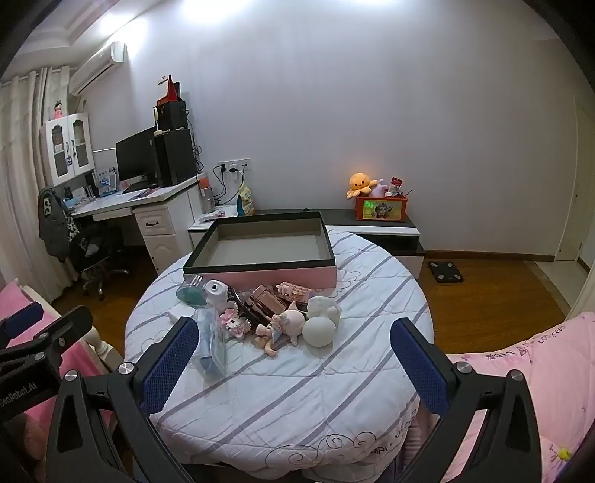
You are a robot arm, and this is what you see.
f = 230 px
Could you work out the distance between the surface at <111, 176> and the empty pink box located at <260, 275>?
Estimated: 224.4 centimeters.

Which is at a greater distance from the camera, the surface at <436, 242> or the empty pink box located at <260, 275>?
The surface at <436, 242> is the farther one.

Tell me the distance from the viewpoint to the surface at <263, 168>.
Looks like 148.6 centimeters.

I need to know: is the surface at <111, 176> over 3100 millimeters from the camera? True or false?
False.

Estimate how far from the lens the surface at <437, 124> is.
Depth: 113.4 centimeters.

